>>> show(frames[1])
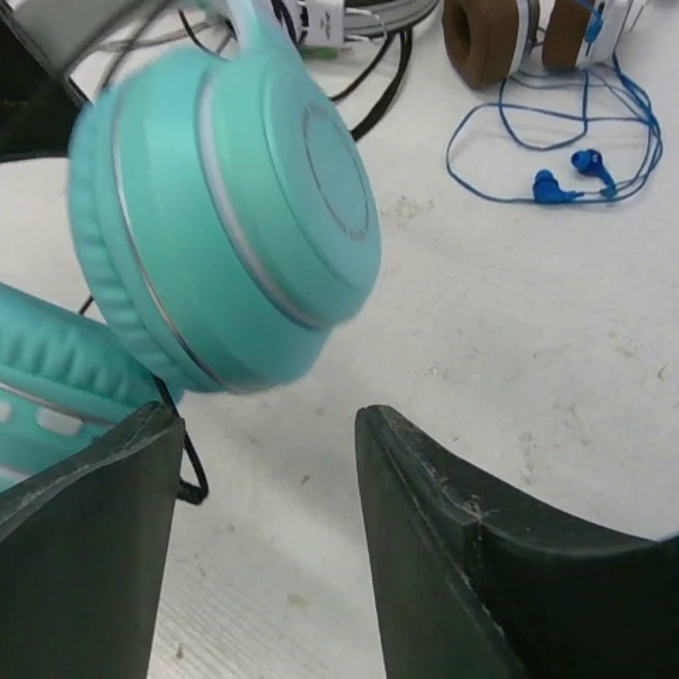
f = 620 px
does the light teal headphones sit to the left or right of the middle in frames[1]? left
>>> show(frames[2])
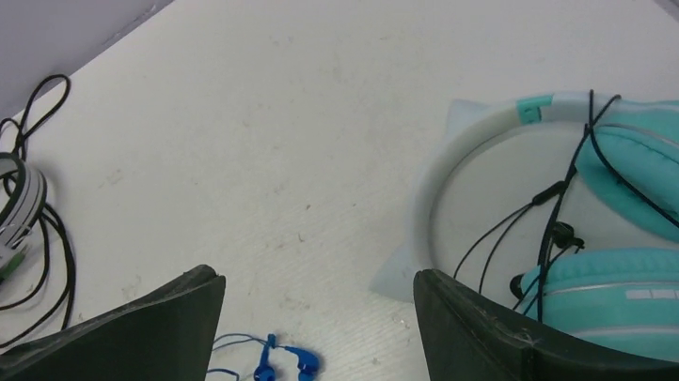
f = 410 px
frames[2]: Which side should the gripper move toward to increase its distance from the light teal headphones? left
